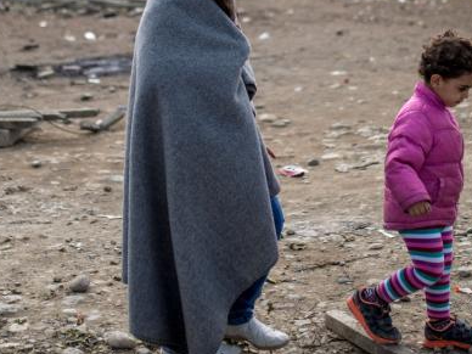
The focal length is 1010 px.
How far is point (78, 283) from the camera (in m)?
4.688
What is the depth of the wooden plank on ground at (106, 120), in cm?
791.4
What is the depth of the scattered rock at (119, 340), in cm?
409.0
